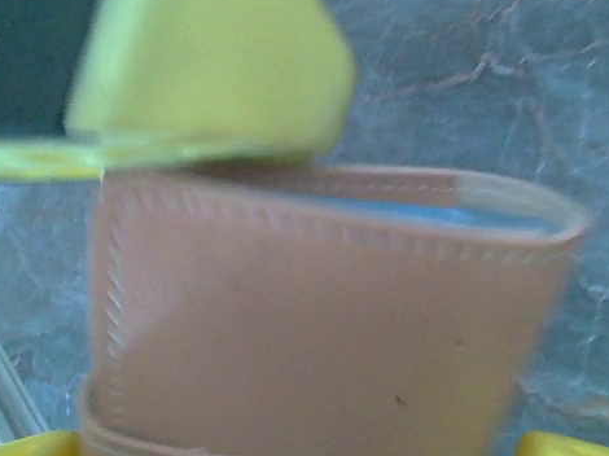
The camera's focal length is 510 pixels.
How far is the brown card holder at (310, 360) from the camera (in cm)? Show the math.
Physical size ≈ 6.3 cm
Edge pixels: (94, 371), (515, 377)
Size in pixels = √((515 - 94)² + (377 - 371)²) = 421 px
Distance = focal length · physical size / size in pixels = 510 · 6.3 / 421 = 7.6 cm
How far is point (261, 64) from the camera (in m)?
0.063
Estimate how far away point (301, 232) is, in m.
0.065
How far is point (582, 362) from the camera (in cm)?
13.2
